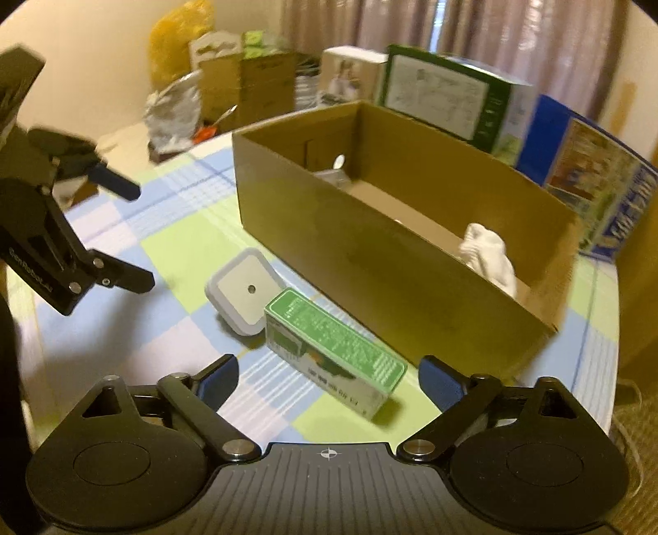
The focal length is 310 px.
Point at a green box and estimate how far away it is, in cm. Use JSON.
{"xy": [360, 372], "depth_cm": 20.4}
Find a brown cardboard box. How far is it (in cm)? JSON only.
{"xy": [259, 84], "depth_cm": 109.4}
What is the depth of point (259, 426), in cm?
22.2
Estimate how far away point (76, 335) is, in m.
0.242
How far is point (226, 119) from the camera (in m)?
1.112
